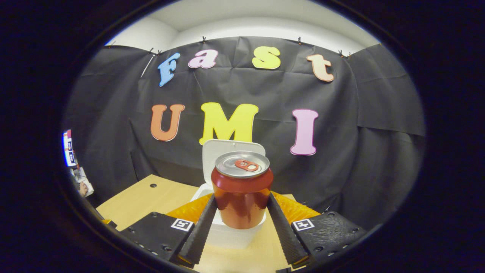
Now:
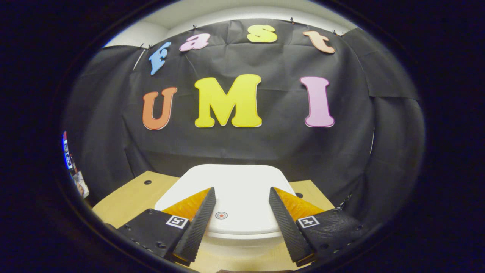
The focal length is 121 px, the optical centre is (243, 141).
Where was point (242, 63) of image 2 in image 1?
[244, 90]
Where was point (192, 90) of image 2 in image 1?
[198, 111]
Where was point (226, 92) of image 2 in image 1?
[227, 118]
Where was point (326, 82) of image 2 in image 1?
[316, 114]
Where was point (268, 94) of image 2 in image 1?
[263, 123]
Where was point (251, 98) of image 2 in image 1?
[248, 127]
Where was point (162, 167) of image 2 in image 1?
[166, 173]
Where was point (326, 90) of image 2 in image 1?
[314, 123]
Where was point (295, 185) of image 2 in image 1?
hidden
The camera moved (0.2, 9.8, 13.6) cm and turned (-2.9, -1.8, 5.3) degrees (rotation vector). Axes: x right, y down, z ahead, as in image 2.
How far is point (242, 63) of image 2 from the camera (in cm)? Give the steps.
Same point in image 1: (244, 90)
Lens distortion: too large to triangulate
Depth ≈ 52.6 cm
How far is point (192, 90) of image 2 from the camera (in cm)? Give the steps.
Same point in image 1: (198, 111)
Lens distortion: too large to triangulate
Depth ≈ 57.0 cm
